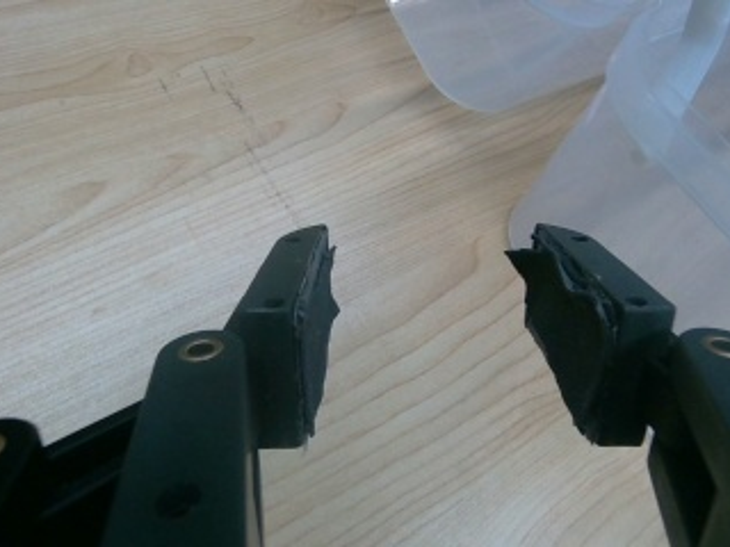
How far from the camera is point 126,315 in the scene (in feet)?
0.615

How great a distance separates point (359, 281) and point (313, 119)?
0.089 m

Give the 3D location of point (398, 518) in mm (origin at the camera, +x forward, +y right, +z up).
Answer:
(171, 12, -85)

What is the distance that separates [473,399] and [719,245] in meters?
0.101

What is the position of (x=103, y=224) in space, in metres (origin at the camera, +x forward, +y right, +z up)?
(0.202, -0.103, 0.019)

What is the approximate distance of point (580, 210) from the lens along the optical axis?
0.607ft

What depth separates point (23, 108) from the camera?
22.0 cm

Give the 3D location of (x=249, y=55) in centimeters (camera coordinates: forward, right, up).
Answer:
(25.5, -5.8, 11.1)

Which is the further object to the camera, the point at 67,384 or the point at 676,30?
the point at 67,384

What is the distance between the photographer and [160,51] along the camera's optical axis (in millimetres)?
247

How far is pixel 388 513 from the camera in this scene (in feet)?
0.560

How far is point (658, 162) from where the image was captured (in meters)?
0.142

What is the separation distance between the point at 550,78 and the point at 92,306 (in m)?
0.255

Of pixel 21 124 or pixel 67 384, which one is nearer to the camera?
pixel 67 384

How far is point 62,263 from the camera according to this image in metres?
0.193

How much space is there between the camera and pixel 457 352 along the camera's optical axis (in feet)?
0.660

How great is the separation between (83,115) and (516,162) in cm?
20.5

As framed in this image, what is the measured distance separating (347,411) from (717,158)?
143 mm

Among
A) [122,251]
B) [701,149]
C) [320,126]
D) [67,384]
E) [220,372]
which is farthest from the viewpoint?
[320,126]

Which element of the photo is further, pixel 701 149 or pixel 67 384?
pixel 67 384

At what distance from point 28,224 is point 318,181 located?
115mm

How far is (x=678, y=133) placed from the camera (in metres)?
0.135

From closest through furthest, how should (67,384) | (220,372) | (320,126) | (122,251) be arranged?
(220,372), (67,384), (122,251), (320,126)
